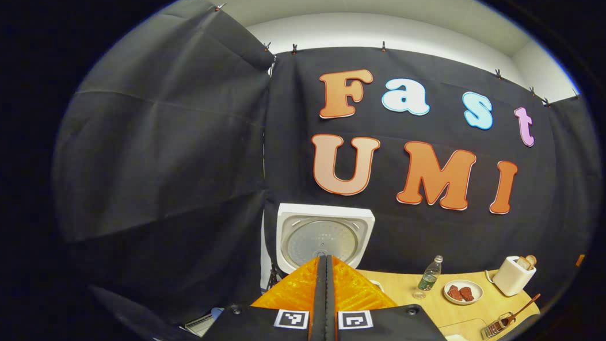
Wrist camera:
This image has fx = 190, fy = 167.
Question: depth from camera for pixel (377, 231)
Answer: 780 millimetres

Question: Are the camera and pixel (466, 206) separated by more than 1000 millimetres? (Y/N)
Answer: N

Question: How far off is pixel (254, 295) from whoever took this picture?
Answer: 912 millimetres

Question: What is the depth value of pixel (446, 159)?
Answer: 646 millimetres

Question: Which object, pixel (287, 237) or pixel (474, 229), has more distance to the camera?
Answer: pixel (474, 229)

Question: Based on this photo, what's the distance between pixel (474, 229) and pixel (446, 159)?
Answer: 436 millimetres

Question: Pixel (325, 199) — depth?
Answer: 902 millimetres

